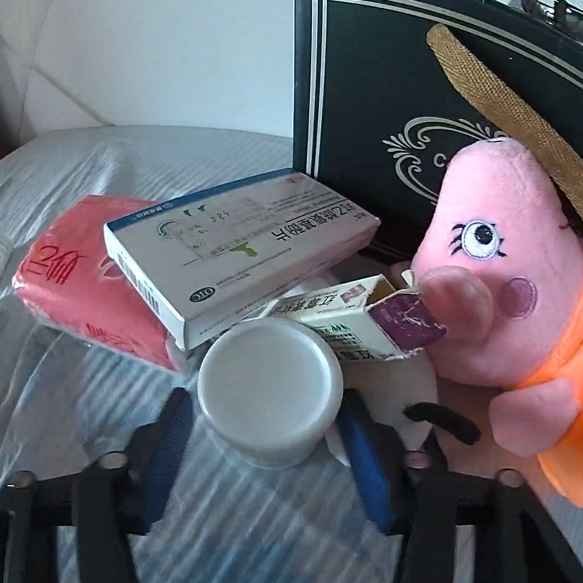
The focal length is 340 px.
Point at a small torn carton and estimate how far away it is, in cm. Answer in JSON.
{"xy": [359, 318], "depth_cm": 9.5}
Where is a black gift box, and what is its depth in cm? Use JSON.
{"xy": [380, 74], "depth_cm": 12.0}
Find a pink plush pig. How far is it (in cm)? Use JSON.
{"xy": [516, 307], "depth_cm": 10.5}
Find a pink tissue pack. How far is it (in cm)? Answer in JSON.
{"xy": [77, 285], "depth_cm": 15.3}
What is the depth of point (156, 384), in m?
0.172
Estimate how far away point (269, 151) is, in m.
0.312
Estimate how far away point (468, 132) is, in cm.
11.8
